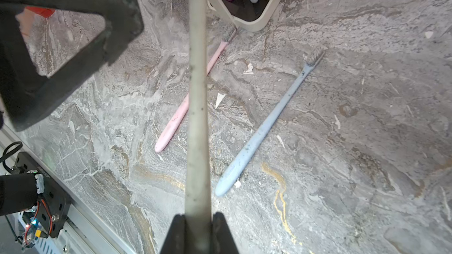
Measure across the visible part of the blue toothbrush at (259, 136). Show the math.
Real span ≈ 17.9 cm
Edge pixels: (215, 195), (319, 58)
Apparent span = sqrt((319 - 215)^2 + (195 - 58)^2) = 172 px
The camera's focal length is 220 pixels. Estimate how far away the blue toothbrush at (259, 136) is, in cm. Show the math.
Distance = focal length * real span / apparent span = 220 * 17.9 / 172 = 22.9 cm
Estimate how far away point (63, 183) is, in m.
0.403
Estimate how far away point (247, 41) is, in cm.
27.0
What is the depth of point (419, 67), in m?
0.190
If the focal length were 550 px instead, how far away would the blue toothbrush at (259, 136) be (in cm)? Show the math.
Distance = focal length * real span / apparent span = 550 * 17.9 / 172 = 57.2 cm
